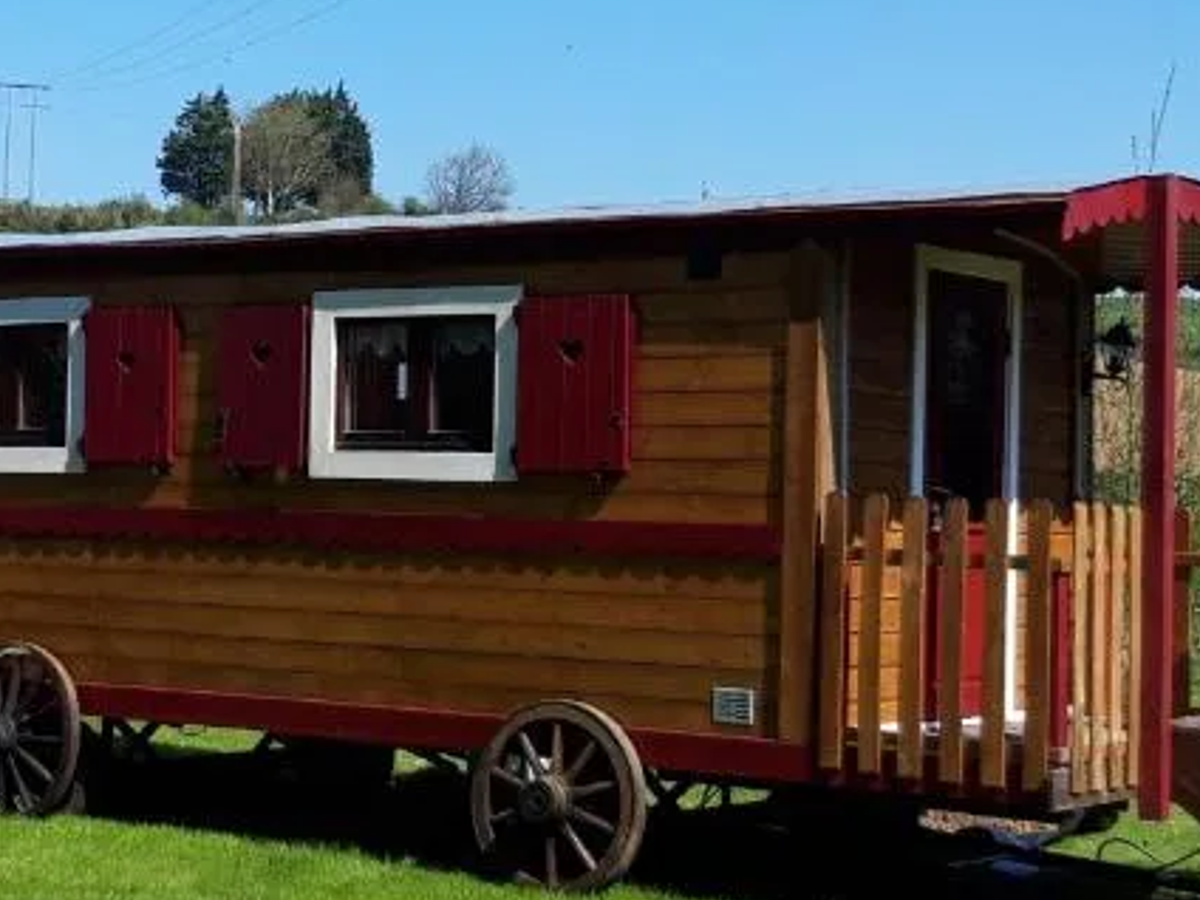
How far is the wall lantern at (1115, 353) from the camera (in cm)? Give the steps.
Edge pixels: (1121, 316), (1115, 382)
Physical size ≈ 30.3 cm
Size in the image = √((1121 − 1115)² + (382 − 316)²) = 66 px
Focal length ≈ 2170 px
Depth = focal length × physical size / size in the image = 2170 × 30.3 / 66 = 996.2 cm
